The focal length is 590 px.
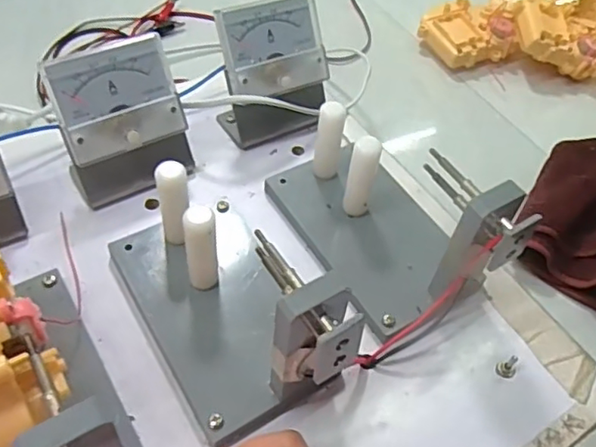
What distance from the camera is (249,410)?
262mm

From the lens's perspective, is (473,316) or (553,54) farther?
(553,54)

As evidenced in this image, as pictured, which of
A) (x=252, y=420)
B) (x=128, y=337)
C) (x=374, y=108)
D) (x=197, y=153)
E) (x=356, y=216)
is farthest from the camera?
(x=374, y=108)

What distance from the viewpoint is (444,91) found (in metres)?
0.54

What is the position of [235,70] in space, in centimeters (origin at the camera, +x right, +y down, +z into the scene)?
(-3.7, -9.0, 34.4)

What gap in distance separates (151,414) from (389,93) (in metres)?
0.36

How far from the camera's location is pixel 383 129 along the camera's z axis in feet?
1.66

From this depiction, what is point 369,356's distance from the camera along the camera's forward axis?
290 mm

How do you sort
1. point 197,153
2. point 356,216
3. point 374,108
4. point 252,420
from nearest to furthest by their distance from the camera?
point 252,420 < point 356,216 < point 197,153 < point 374,108

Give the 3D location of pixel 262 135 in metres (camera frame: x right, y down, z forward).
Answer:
(-0.022, -0.056, 0.375)

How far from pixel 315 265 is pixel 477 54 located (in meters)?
0.33

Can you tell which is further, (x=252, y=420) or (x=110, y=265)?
(x=110, y=265)

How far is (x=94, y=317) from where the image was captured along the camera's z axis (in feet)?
0.96

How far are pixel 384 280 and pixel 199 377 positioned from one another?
0.346 feet

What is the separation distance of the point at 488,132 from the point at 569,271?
0.15 meters

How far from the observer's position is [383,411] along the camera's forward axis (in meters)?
0.28

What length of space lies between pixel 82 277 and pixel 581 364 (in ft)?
0.84

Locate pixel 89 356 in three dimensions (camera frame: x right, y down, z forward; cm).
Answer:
(-9.6, 6.1, 27.6)

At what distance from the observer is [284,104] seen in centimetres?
36.3

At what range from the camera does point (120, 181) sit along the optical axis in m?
0.34

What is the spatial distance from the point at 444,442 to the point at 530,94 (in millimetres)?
375

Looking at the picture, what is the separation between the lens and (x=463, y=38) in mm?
539

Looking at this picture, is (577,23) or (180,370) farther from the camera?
(577,23)
